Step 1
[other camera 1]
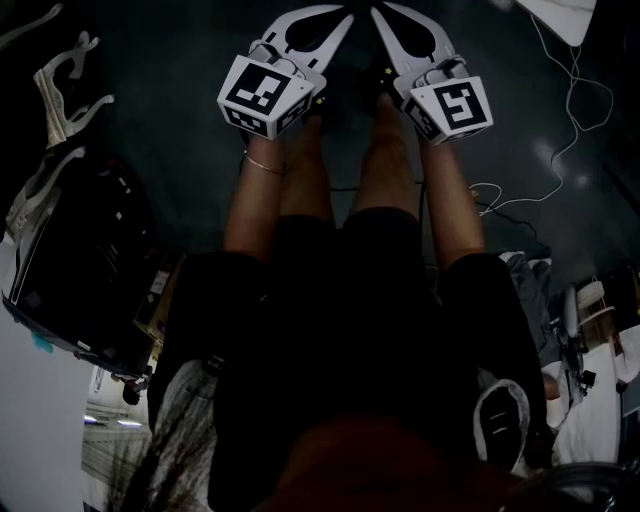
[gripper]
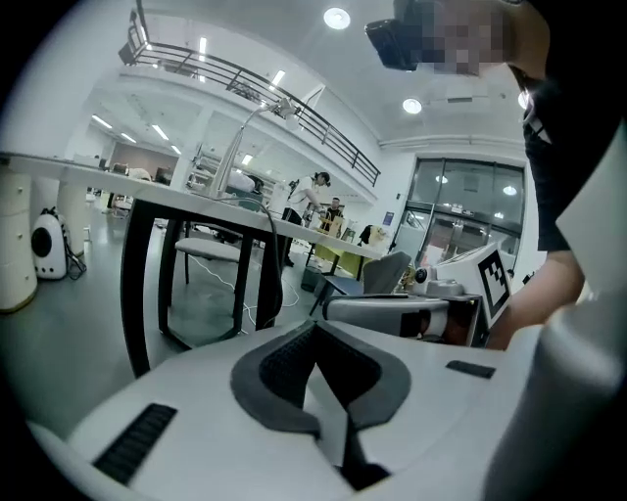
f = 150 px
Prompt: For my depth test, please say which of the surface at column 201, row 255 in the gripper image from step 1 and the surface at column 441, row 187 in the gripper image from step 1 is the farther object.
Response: the surface at column 441, row 187 in the gripper image from step 1

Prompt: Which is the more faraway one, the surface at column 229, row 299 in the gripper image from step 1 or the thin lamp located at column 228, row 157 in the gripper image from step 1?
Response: the surface at column 229, row 299 in the gripper image from step 1

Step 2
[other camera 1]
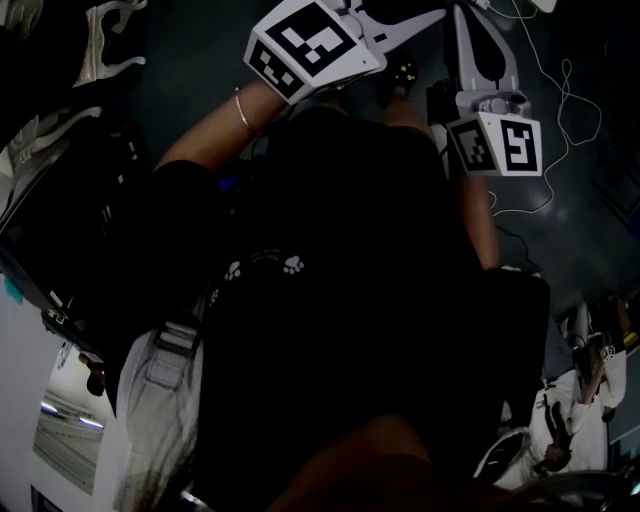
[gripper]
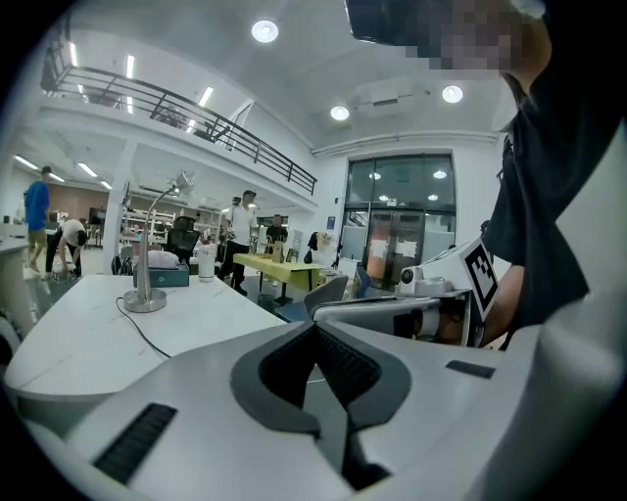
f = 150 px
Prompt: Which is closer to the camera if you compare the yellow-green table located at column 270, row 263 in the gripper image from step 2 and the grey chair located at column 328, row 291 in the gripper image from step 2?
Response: the grey chair

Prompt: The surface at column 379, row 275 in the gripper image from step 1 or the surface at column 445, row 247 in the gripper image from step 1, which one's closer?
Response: the surface at column 379, row 275 in the gripper image from step 1

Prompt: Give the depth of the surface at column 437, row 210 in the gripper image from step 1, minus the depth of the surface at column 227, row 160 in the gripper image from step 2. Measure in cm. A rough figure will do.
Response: 89 centimeters

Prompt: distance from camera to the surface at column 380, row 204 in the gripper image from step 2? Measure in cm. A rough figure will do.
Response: approx. 435 centimeters

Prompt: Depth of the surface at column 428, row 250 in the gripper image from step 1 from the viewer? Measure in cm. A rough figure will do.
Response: approx. 364 centimeters

